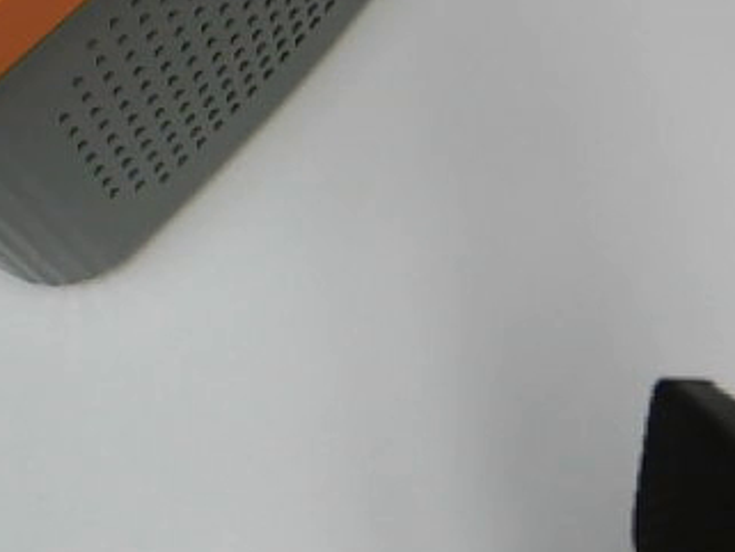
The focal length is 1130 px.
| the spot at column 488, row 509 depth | 428 millimetres. |
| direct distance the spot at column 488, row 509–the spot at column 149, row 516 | 128 millimetres. |
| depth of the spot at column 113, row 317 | 469 millimetres. |
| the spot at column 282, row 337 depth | 459 millimetres. |
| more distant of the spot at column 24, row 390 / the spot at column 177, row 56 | The spot at column 24, row 390. |
